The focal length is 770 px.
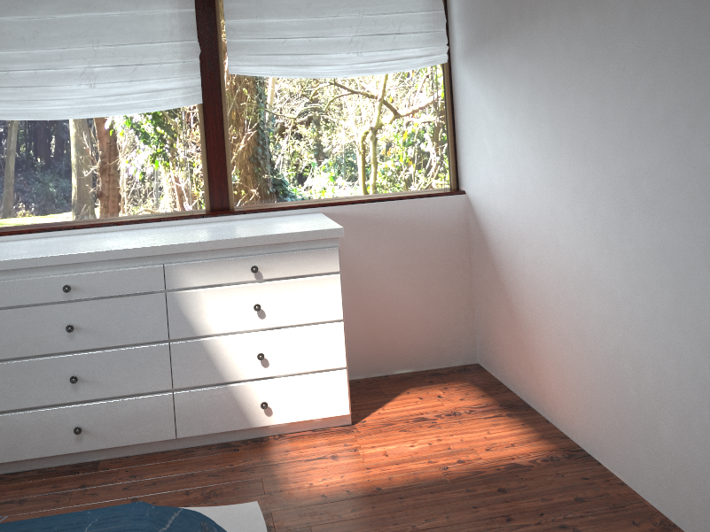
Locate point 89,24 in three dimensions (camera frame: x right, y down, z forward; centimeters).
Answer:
(-130, -117, 360)

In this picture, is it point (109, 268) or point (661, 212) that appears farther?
point (109, 268)

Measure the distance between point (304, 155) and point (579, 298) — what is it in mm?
1625

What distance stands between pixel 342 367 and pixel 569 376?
0.95 metres

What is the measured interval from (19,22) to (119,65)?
0.51m

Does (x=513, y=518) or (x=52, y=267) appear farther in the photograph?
(x=52, y=267)

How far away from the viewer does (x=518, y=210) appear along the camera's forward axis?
3505 millimetres

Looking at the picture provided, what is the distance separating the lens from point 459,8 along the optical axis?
3864 millimetres

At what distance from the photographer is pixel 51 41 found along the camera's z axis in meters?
3.57

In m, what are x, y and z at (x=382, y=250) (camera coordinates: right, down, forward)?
(0.14, -0.09, 4.07)

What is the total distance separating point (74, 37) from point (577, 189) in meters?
2.44

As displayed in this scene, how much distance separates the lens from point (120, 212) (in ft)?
12.7

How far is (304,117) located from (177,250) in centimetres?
112

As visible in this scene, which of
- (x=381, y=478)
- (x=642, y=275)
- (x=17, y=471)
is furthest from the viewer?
(x=17, y=471)

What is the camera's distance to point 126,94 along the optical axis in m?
3.68

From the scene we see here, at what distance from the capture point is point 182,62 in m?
3.71

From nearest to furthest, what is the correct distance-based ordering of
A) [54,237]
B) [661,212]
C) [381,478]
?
[661,212] → [381,478] → [54,237]

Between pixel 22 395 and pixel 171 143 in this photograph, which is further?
pixel 171 143

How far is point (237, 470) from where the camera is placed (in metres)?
3.22

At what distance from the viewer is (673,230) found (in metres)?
2.42

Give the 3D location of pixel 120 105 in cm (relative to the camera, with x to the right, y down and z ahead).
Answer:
(-116, -78, 369)

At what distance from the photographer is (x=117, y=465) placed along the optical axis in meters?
3.33

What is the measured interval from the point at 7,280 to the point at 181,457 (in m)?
1.02
